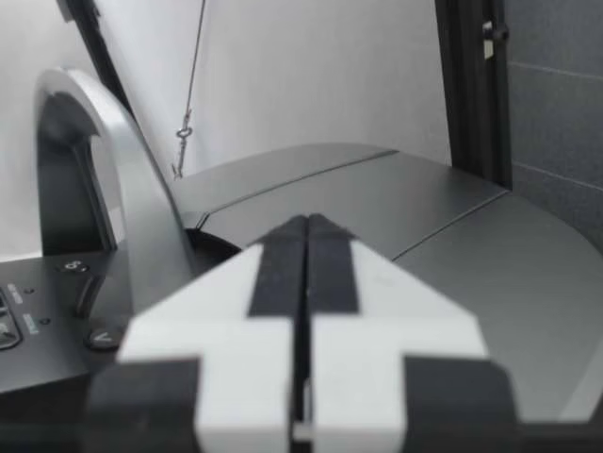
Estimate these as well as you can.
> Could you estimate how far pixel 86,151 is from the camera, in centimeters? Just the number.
20.2
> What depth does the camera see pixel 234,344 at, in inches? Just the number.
2.7
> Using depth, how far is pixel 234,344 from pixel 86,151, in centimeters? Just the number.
15.4
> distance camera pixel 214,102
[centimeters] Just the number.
54.9
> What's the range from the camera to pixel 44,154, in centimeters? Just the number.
20.0
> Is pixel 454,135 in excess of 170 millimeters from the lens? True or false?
True.
